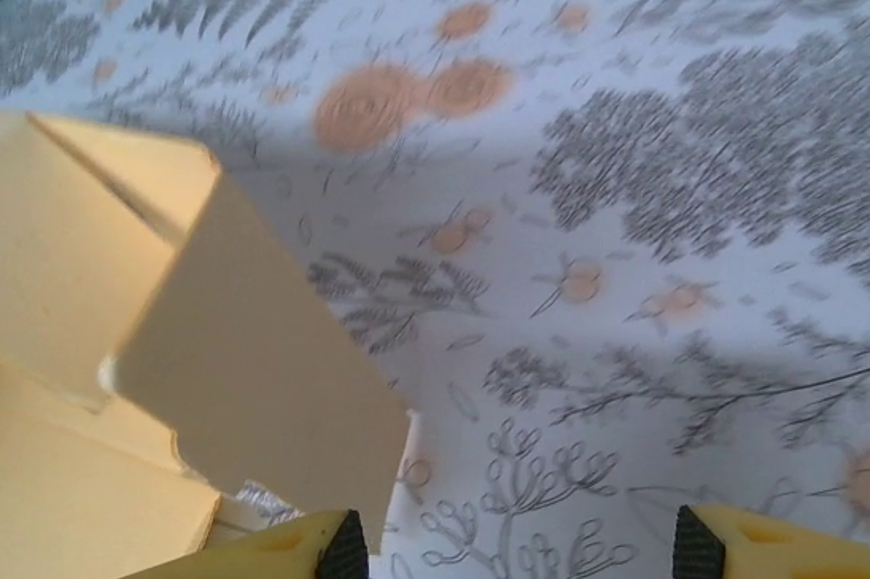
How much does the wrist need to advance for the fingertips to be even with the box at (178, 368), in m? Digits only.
0.009
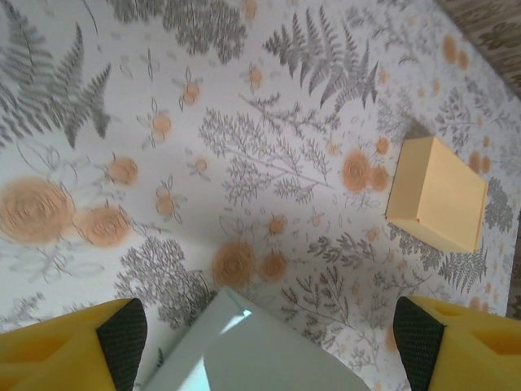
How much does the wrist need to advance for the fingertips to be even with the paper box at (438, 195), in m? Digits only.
0.263
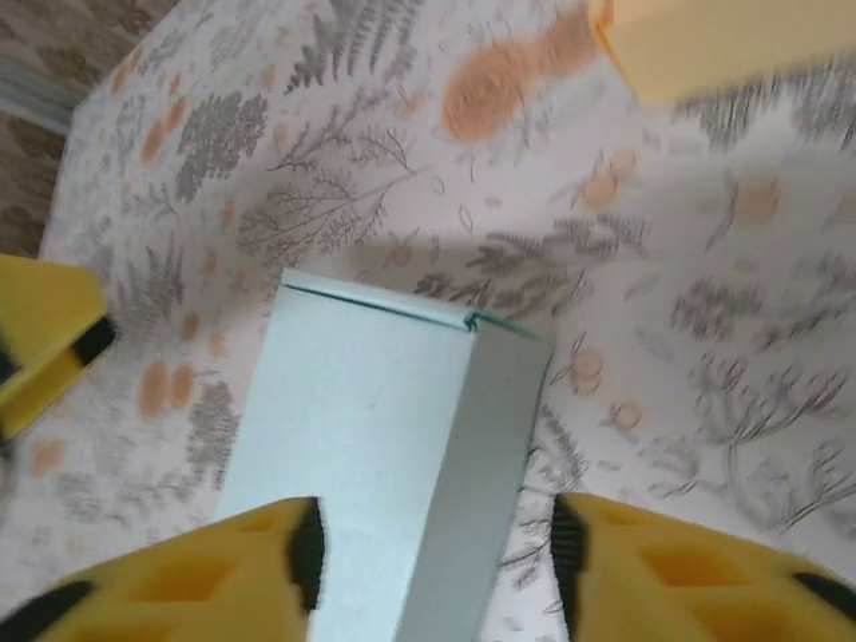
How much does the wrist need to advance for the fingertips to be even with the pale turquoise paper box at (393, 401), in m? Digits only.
0.065
